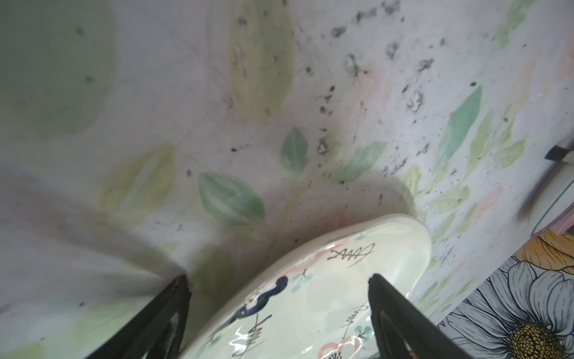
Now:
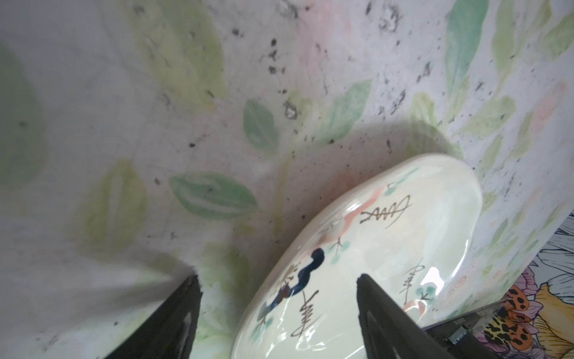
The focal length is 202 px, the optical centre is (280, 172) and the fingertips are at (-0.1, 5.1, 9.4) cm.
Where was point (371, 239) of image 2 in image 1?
[332, 275]
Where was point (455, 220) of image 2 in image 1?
[406, 275]
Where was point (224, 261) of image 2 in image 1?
[214, 265]
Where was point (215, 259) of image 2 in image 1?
[207, 261]
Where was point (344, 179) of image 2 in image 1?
[339, 217]
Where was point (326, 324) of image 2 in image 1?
[268, 348]
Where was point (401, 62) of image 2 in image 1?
[411, 137]
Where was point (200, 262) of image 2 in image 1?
[192, 260]
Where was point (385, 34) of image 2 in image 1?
[408, 112]
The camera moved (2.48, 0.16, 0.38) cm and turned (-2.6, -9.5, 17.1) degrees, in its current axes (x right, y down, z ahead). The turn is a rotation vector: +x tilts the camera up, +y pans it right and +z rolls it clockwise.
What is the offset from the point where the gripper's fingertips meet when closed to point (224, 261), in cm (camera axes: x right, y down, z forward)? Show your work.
Same point in image 1: (214, 265)
Lens distortion: small
Without the rotation = (214, 265) rotated by (2.6, 9.5, -17.1) degrees = (277, 261)
Shift in x = 277 - 224 = 53 px
Pixels from centre = 277 - 280 = -3 px
Depth = (focal length * move right - pixels from centre * move ahead) / shift = (202 * 2.48 - (-3) * 0.38) / 53 = (500.96 - (-1.14)) / 53 = 502.1 / 53 = 9.5 cm
Right of the camera ~ -2.6 cm
Down from the camera ~ 3.9 cm
From the fingertips = (right, down, depth) - fingertips = (-2.6, 3.9, 9.5) - (-0.1, 5.1, 9.4) = (-2.5, -1.2, 0.1) cm
Between the fingers? maybe
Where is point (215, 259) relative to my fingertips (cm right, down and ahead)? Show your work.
Same point in image 1: (207, 261)
Lens distortion: small
Without the rotation = (207, 261) rotated by (2.6, 9.5, -17.1) degrees = (270, 259)
Shift in x = 270 - 215 = 55 px
Pixels from centre = 270 - 280 = -10 px
Depth = (focal length * move right - pixels from centre * move ahead) / shift = (202 * 2.48 - (-10) * 0.38) / 55 = (500.96 - (-3.8)) / 55 = 504.76 / 55 = 9.2 cm
Right of the camera ~ -2.9 cm
Down from the camera ~ 3.7 cm
From the fingertips = (right, down, depth) - fingertips = (-2.9, 3.7, 9.2) - (-0.1, 5.1, 9.4) = (-2.8, -1.4, -0.2) cm
Between the fingers? maybe
